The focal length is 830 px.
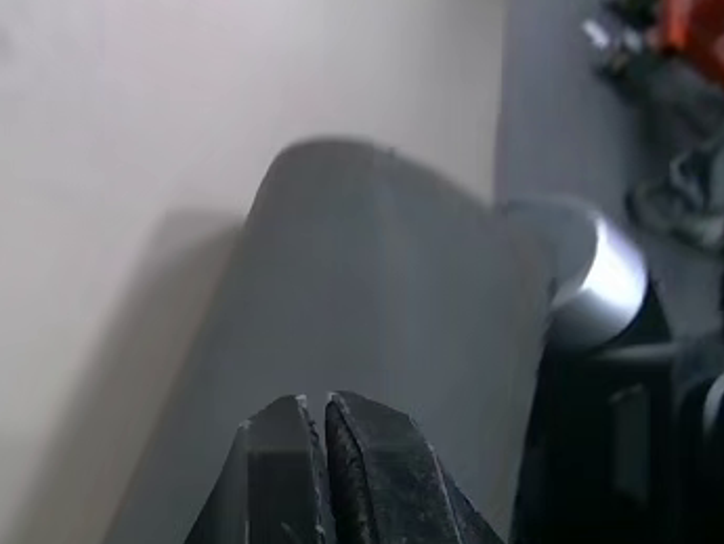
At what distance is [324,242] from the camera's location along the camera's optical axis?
0.538 ft

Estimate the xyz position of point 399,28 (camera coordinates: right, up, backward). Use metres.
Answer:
(0.011, 0.075, -0.265)

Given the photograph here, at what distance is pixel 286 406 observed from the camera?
0.086m

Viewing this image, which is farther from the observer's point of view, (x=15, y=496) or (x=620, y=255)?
(x=620, y=255)

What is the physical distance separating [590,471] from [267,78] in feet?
0.764

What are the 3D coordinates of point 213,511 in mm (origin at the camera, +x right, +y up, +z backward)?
(-13, -21, -71)

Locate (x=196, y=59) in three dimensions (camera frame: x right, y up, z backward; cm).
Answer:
(-4.2, 5.3, -20.9)

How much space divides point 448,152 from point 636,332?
0.654 feet

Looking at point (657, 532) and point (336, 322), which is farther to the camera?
point (657, 532)

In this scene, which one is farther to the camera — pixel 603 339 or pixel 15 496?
pixel 603 339

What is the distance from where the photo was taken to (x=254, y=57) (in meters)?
0.222

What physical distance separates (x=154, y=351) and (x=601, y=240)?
30.1cm

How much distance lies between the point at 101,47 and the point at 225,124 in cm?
3.5

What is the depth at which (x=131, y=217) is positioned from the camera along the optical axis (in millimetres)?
176

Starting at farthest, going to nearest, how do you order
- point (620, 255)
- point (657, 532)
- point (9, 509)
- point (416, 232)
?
point (620, 255), point (657, 532), point (416, 232), point (9, 509)

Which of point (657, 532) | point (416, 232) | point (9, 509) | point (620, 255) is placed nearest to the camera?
point (9, 509)

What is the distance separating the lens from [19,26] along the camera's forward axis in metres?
0.181

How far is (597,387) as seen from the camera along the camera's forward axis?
389 millimetres

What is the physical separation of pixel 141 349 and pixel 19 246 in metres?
0.032

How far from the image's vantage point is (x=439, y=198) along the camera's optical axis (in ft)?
0.614

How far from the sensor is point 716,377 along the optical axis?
0.343 metres

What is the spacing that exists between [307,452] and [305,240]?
9.0 cm

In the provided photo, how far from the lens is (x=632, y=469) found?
34.2 cm
